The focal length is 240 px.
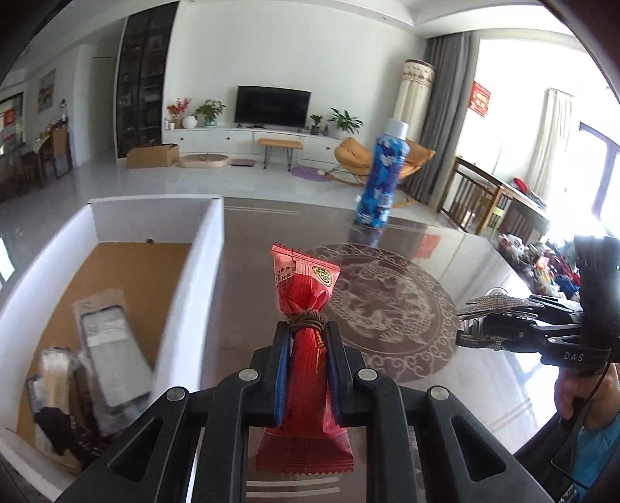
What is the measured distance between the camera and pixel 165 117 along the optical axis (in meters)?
2.196

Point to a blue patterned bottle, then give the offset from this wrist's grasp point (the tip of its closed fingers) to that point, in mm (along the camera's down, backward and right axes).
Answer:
(381, 182), offset (-255, -433, 200)

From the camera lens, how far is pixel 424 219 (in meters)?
2.138

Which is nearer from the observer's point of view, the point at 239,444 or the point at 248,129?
the point at 239,444

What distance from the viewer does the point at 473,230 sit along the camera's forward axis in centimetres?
201.8

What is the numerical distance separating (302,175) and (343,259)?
2198 millimetres

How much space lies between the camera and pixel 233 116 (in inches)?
96.04

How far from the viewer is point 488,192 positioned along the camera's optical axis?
1.662 meters

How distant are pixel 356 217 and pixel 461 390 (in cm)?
52.2

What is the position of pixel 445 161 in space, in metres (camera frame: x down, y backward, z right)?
(-1.193, -2.133, 1.590)

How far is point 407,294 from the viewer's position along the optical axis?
446mm

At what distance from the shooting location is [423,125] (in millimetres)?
2263

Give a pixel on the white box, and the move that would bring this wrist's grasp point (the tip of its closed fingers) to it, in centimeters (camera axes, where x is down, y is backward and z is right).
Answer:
[202, 248], offset (-5.9, -14.9, -12.7)

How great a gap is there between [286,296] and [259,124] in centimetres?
304.2

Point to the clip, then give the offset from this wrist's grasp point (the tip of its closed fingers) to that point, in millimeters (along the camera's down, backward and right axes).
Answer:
(491, 304), offset (2, -52, 189)

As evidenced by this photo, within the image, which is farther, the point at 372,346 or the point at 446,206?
the point at 446,206

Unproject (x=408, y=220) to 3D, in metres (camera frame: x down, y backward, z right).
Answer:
(-0.159, -0.740, 0.352)

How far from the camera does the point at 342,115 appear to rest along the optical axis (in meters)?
2.480

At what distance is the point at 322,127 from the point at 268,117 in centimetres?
68.0

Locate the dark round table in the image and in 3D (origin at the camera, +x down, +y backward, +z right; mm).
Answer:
(394, 309), at (76, -406, 164)

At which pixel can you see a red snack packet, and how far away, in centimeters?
(304, 294), 13.1 centimeters

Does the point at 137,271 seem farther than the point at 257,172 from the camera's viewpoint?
No
